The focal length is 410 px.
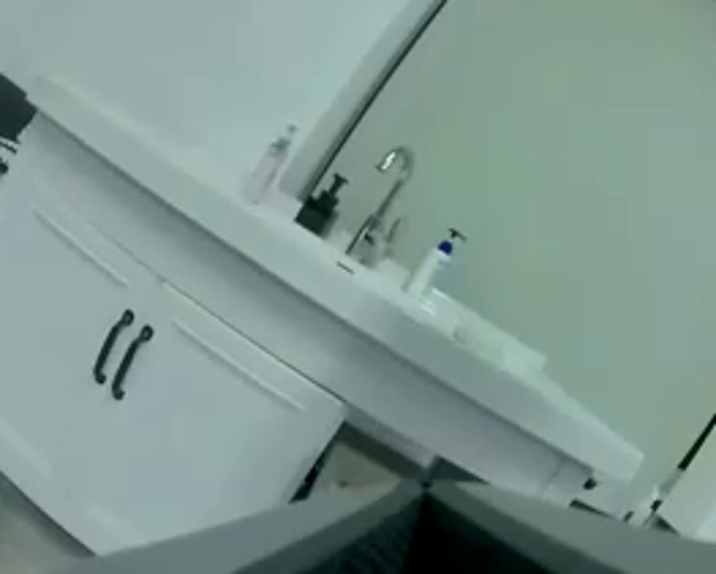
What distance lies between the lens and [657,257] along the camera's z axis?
104.5 cm

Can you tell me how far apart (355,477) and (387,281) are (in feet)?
1.47

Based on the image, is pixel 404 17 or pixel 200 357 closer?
pixel 200 357

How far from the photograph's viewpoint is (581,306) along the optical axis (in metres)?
1.09

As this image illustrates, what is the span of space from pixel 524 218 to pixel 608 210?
26.8cm

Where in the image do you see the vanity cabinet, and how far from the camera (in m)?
(151, 390), 0.552 m

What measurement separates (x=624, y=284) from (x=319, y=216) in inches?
35.63

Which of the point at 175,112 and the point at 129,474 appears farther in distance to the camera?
the point at 175,112

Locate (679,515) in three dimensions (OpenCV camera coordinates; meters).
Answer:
(1.036, 0.781, 1.004)

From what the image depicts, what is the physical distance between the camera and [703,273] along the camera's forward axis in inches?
40.38

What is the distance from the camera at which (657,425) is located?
1.08 m

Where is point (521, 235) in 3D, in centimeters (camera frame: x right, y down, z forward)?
(46.0, -14.9, 109.8)

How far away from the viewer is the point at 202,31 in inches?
39.37

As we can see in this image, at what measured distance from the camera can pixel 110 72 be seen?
104.2cm

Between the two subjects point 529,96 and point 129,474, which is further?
point 529,96

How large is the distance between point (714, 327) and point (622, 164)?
0.63m

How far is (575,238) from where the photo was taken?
1076 millimetres

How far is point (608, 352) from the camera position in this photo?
108.7 centimetres
